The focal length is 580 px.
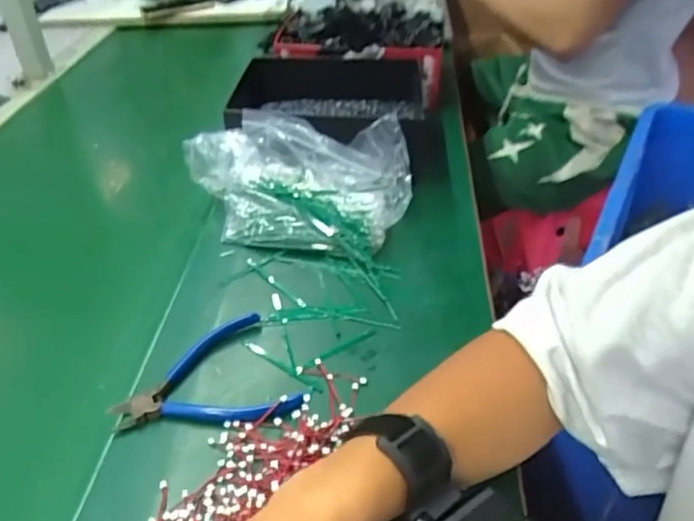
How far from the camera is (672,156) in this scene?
97.0 centimetres

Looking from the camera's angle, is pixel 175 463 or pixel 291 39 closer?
pixel 175 463

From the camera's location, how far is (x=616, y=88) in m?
1.122

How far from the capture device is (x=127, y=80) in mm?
1098

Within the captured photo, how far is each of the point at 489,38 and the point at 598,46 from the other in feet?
3.900

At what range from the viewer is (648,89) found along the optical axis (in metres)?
1.138

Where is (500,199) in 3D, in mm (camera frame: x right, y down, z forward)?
(292, -116, 1140)

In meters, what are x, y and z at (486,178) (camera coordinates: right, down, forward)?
(0.265, -0.157, 1.134)

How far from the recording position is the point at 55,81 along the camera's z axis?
101.7 cm

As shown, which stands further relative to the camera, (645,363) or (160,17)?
(160,17)

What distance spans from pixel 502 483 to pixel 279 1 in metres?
1.183

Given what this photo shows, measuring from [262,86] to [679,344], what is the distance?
2.057 ft

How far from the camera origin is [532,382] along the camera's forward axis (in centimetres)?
39.1

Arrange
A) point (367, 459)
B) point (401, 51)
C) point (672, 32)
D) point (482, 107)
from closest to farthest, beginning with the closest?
point (367, 459) < point (401, 51) < point (672, 32) < point (482, 107)

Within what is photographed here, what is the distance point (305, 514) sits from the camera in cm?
27.9

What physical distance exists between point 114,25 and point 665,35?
3.728 ft

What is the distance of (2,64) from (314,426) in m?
1.204

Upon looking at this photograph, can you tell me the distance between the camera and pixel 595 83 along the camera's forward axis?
1101 mm

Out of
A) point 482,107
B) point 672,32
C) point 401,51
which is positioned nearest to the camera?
point 401,51

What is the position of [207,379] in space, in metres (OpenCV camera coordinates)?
(-0.115, 0.098, 0.473)

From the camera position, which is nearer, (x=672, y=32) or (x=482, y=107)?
(x=672, y=32)

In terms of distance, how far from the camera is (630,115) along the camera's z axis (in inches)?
45.61

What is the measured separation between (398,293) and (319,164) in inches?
6.52
